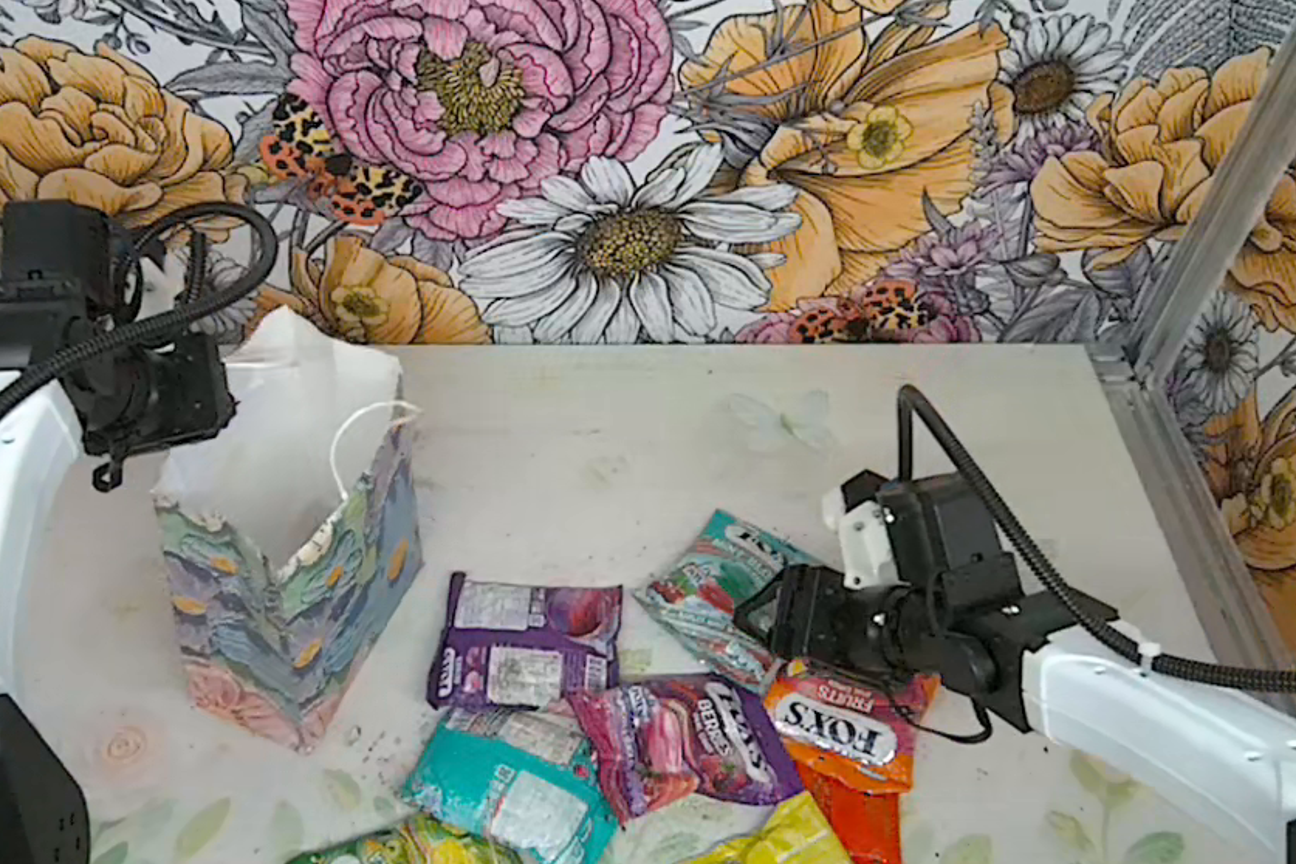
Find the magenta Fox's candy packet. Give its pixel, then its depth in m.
(643, 742), 0.918 m
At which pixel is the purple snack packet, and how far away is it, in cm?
(507, 643), 98.2 cm
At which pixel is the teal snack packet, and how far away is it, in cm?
(522, 774), 89.5 cm
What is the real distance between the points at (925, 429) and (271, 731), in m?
0.56
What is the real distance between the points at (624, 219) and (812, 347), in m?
0.27
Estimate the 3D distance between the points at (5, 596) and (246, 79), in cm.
64.9
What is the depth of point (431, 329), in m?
1.26
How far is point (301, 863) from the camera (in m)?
0.87
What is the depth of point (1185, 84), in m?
1.04
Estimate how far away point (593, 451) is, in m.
1.17
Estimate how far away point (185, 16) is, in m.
0.99
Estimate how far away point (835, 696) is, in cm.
95.4
